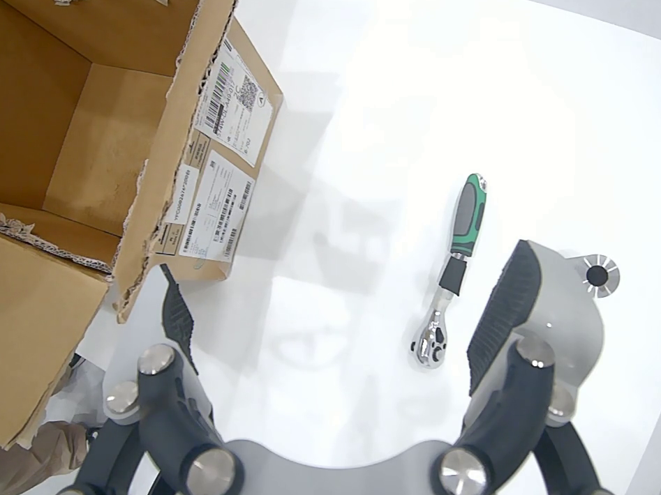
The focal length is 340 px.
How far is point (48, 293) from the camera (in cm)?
23.2
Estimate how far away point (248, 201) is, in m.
0.392
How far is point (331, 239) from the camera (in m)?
0.380
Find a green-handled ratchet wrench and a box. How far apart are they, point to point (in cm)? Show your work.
Green-handled ratchet wrench: pixel (429, 346), depth ≈ 33.7 cm
Box: pixel (98, 101), depth ≈ 43.5 cm
Difference in the image plane ≈ 50.8 cm
Depth difference = 43.5 - 33.7 = 9.8 cm
Straight-line distance = √(difference in the image plane² + depth difference²) = √(50.8² + 9.8²) = 51.7 cm
